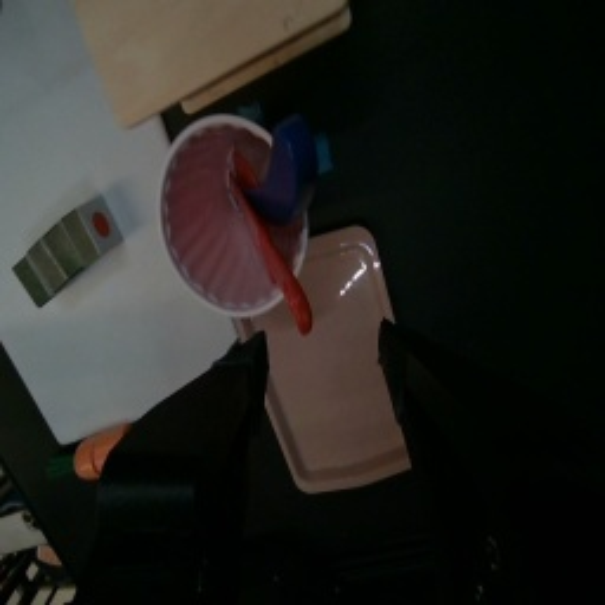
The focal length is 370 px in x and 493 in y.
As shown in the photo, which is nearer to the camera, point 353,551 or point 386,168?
point 386,168

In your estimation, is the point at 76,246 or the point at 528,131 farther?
the point at 76,246

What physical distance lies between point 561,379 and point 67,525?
2.056 ft

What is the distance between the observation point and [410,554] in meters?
0.415

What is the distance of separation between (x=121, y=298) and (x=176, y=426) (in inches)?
13.45

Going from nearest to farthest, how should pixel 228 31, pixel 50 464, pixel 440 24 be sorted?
pixel 228 31 → pixel 440 24 → pixel 50 464

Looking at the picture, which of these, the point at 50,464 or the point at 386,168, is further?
the point at 50,464

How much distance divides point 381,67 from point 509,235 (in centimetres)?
14.9

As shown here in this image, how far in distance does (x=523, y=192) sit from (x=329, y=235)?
0.159 m

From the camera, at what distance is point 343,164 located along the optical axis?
308mm

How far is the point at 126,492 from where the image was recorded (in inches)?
2.76

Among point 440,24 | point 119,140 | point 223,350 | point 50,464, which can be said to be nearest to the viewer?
point 440,24

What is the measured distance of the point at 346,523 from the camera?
1.411 ft

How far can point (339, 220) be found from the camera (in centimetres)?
32.4

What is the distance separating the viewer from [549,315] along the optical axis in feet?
1.071

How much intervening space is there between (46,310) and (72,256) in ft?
0.336

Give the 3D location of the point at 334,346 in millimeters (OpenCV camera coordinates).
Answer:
(29, 31, 360)

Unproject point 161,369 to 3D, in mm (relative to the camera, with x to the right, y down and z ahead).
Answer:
(-158, 55, 406)

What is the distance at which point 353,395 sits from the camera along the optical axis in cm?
37.5

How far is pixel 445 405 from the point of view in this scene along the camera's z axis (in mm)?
91

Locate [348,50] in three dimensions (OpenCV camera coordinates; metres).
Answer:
(0.033, -0.144, 0.281)

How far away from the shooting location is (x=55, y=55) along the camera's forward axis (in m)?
0.312

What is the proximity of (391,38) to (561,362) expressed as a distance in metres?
0.265
